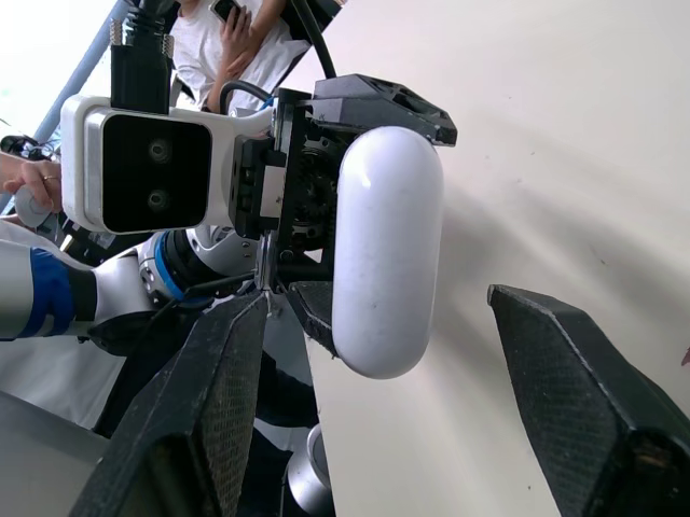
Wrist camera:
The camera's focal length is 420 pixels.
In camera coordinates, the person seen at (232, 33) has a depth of 1019 millimetres.
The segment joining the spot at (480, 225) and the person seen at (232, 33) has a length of 1023 millimetres.
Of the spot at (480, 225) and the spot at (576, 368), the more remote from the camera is the spot at (480, 225).
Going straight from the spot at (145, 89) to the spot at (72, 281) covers 224 millimetres.
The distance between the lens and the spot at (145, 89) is 161 millimetres.
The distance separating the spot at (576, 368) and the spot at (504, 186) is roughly 179 millimetres.
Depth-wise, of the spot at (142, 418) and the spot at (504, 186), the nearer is the spot at (142, 418).
